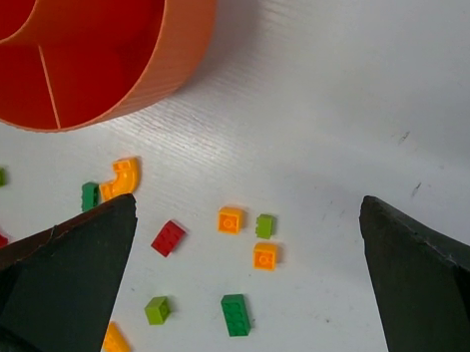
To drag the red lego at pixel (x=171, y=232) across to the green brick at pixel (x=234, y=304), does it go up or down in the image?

down

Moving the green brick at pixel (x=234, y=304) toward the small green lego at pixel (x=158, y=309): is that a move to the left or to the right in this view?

left

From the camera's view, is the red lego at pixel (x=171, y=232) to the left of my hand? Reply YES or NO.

YES

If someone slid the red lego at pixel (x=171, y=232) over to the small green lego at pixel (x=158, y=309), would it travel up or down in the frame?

down

